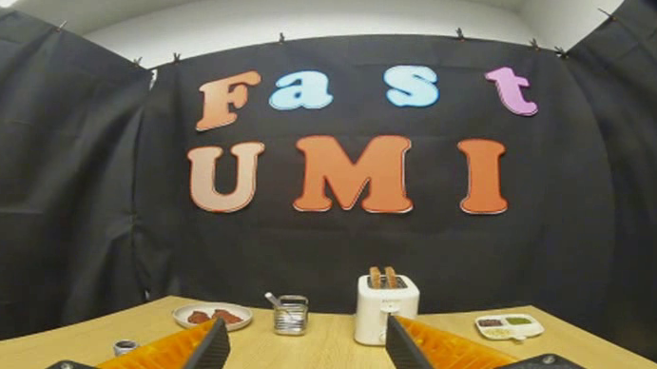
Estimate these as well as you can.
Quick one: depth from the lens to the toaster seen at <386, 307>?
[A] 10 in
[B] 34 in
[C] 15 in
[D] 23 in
[D]
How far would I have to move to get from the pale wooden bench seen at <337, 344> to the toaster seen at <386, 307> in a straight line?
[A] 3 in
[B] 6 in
[B]
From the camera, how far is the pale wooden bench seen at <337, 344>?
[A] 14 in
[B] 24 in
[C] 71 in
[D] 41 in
[B]
